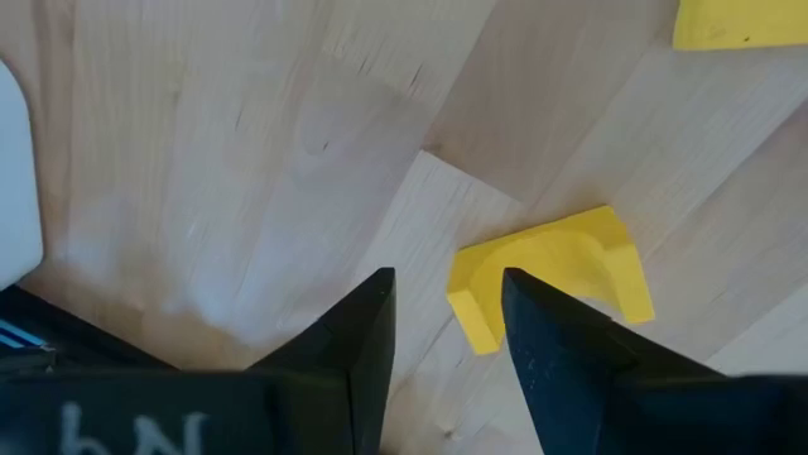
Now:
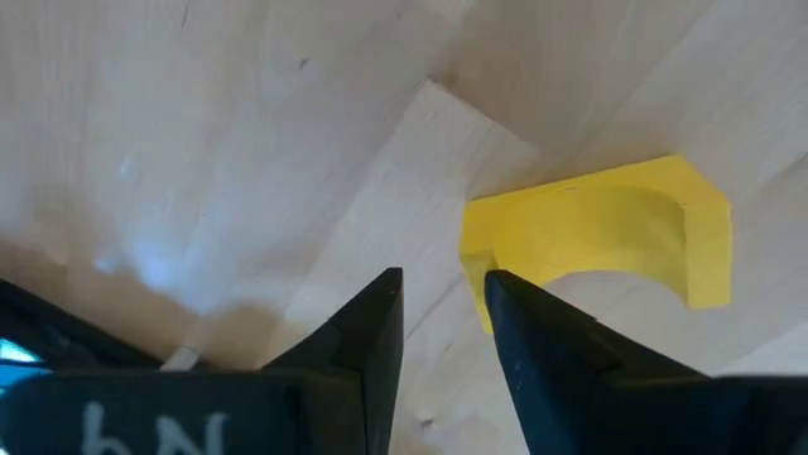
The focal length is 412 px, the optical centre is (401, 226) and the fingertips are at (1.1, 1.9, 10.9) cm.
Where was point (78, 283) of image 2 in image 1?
[151, 324]
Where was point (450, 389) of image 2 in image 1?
[464, 402]
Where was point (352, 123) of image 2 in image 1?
[364, 187]
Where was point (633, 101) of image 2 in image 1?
[572, 163]
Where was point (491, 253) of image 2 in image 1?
[476, 293]
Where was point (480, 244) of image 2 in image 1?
[467, 285]
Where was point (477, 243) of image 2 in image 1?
[465, 284]
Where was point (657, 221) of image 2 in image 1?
[596, 260]
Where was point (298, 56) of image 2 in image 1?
[322, 139]
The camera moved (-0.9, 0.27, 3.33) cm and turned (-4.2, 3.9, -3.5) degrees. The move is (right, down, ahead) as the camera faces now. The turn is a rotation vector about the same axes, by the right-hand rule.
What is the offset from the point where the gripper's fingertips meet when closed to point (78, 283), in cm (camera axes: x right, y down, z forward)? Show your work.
Same point in image 1: (151, 324)
Lens distortion: small
With the camera's turn undone = (151, 324) rotated by (4.2, -3.9, 3.5) degrees = (110, 280)
Disparity in x = 110 - 78 = 32 px
Pixels from centre = 110 - 401 = -291 px
Depth = (focal length × move right - pixels from centre × move ahead) / disparity = (412 × (-0.9) - (-291) × 3.33) / 32 = (-370.8 - (-969.03)) / 32 = 598.23 / 32 = 18.7 cm
Right of the camera ≈ -14.9 cm
Down from the camera ≈ 2.6 cm
Offset = (right, down, depth) - fingertips = (-14.9, 2.6, 18.7) - (1.1, 1.9, 10.9) = (-16.0, 0.7, 7.8) cm
Would closing now pinch that exact spot? no
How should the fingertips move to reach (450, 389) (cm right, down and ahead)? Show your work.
Same point in image 1: (464, 402)
Lens distortion: small
With the camera's turn undone = (464, 402) rotated by (4.2, -3.9, 3.5) degrees = (425, 369)
Disparity in x = 425 - 450 = -25 px
Pixels from centre = 425 - 401 = 24 px
Depth = (focal length × move right - pixels from centre × move ahead) / disparity = (412 × (-0.9) - 24 × 3.33) / (-25) = (-370.8 - 79.92) / (-25) = -450.72 / (-25) = 18.0 cm
Right of the camera = (x - centre x) × depth / focal length = (450 - 401) × 18.0 / 412 = 2.1 cm
Down from the camera = (y - centre y) × depth / focal length = (389 - 226) × 18.0 / 412 = 7.1 cm
Offset = (right, down, depth) - fingertips = (2.1, 7.1, 18.0) - (1.1, 1.9, 10.9) = (1.0, 5.2, 7.1) cm
Would closing now pinch that exact spot? no
